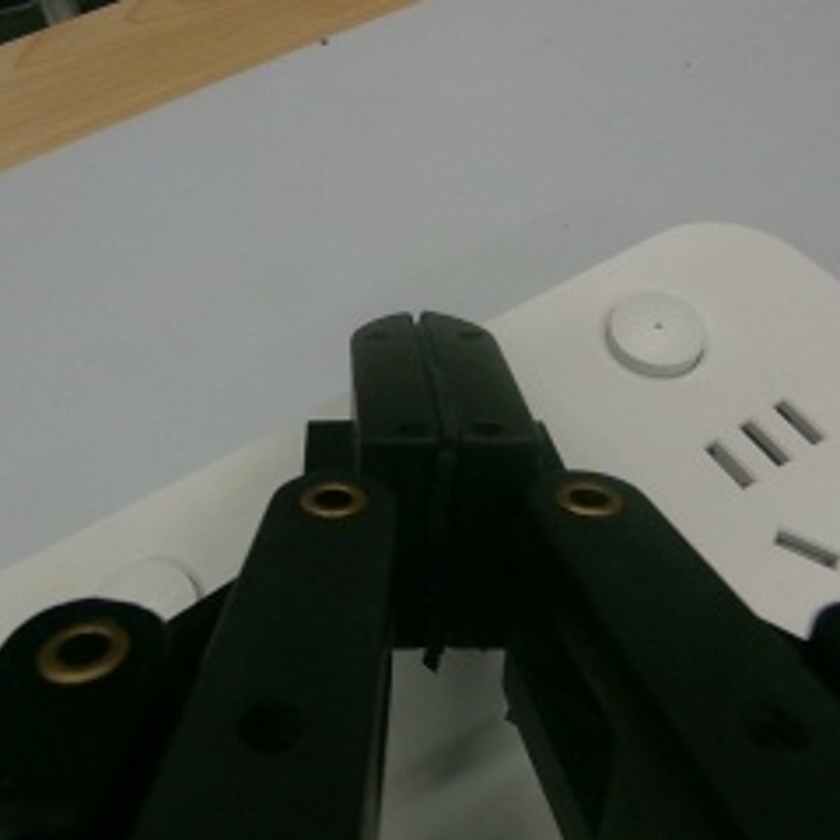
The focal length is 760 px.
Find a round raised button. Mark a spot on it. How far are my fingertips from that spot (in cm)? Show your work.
Where the fingertips would meet: pixel (432, 434), depth: about 11.2 cm
Round raised button: pixel (656, 330), depth: about 11.6 cm
Forward = object depth - fingertip depth = 11.6 - 11.2 = 0.4 cm
Right of the fingertips: about 3.5 cm
Down from the fingertips: about -1.6 cm
Straight-line distance = sqrt(forward^2 + right^2 + down^2) = sqrt(0.4^2 + 3.5^2 + (-1.6)^2) = 3.9 cm
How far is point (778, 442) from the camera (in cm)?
10.7
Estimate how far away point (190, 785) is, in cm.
4.5
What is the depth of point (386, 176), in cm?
18.9
